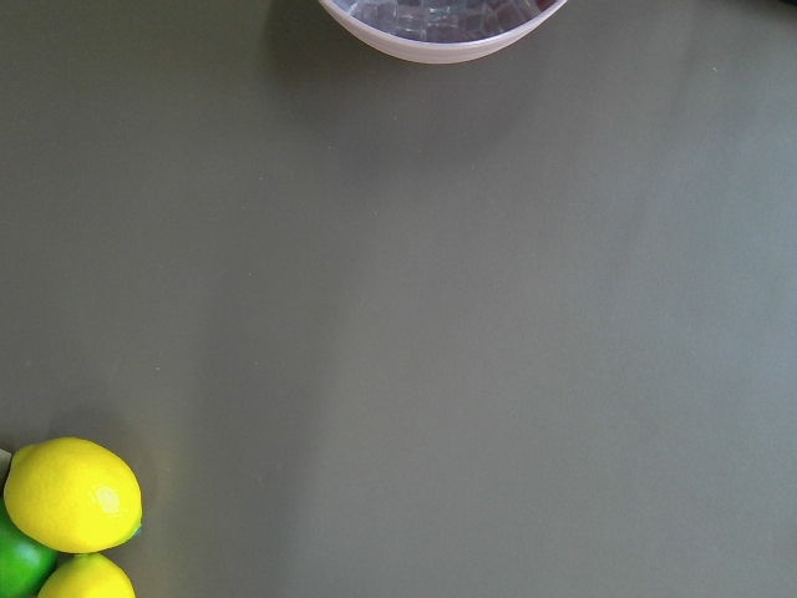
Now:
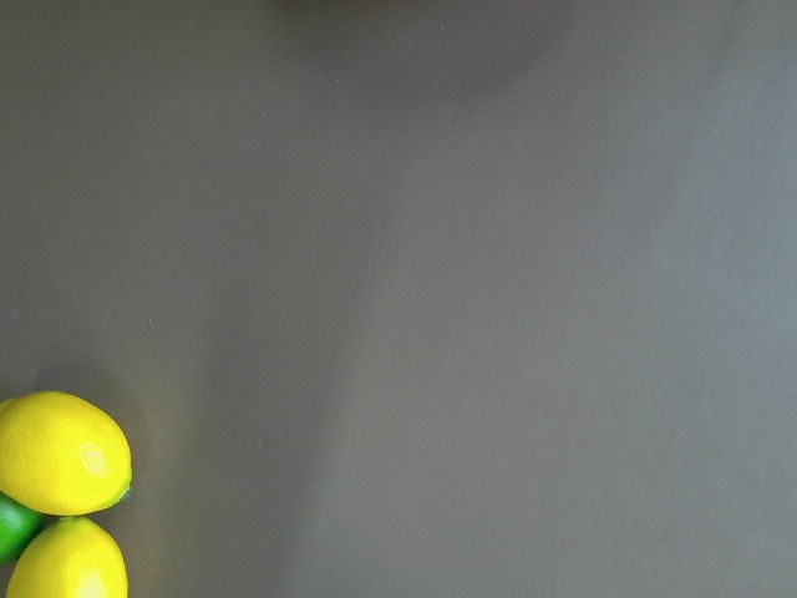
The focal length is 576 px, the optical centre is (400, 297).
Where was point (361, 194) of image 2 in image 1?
[352, 251]
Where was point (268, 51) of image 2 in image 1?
[265, 121]
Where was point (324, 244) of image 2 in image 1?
[318, 297]
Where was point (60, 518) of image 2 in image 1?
[76, 555]
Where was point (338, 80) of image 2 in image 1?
[330, 147]
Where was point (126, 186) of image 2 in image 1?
[134, 244]
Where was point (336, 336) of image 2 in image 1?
[331, 381]
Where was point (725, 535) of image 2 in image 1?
[681, 553]
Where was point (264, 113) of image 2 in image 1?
[263, 178]
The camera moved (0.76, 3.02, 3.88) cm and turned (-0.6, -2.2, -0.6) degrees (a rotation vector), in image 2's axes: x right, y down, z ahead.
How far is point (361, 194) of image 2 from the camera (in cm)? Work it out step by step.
Match in image 1: (352, 251)
Lens distortion: small
Corrected for the turn = (352, 251) rotated by (0.6, 2.2, 0.6) degrees = (375, 245)
Disparity in y = 245 - 194 = 51 px
Pixels from centre = 245 - 297 = -52 px
Depth = (focal length * move down - pixels from centre * move ahead) / disparity = (576 * 3.02 - (-52) * 3.88) / 51 = (1739.52 - (-201.76)) / 51 = 1941.28 / 51 = 38.1 cm
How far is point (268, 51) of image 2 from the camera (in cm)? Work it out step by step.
Match in image 1: (265, 121)
Lens distortion: small
Corrected for the turn = (265, 121) rotated by (0.6, 2.2, 0.6) degrees = (290, 115)
Disparity in y = 115 - 51 = 64 px
Pixels from centre = 115 - 297 = -182 px
Depth = (focal length * move down - pixels from centre * move ahead) / disparity = (576 * 3.02 - (-182) * 3.88) / 64 = (1739.52 - (-706.16)) / 64 = 2445.68 / 64 = 38.2 cm
